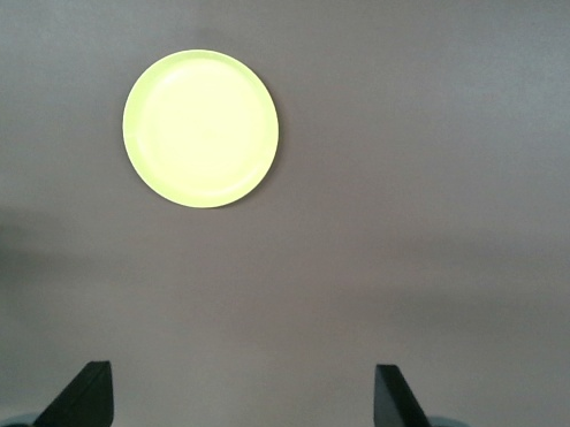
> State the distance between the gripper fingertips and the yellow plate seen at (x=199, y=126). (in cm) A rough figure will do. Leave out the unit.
42
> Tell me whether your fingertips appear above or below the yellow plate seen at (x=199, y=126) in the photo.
below
